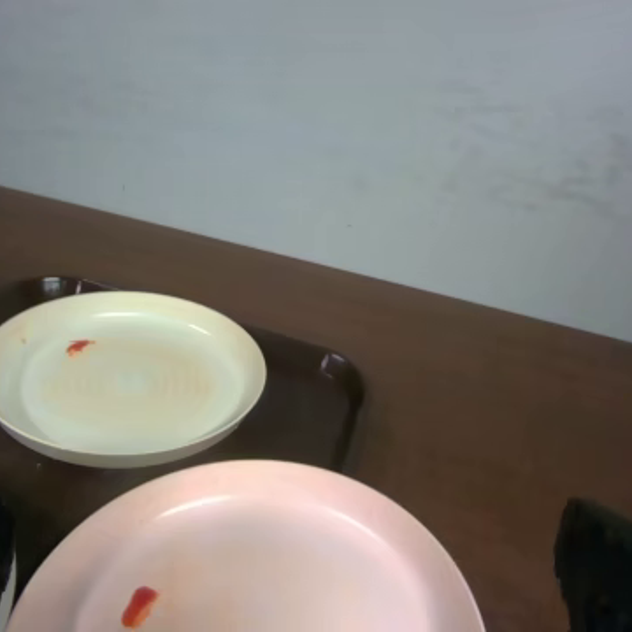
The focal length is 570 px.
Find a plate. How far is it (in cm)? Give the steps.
Position in the image: (269, 546)
Edge pixels: (58, 546), (441, 546)
Size in the image = 441 - 58 = 383 px
Physical size ≈ 18.0 cm
Distance from the camera = focal length · physical size / size in the image = 570 · 18.0 / 383 = 26.8 cm
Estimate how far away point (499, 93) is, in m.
0.529
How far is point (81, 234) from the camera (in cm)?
61.8
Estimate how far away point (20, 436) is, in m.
0.320
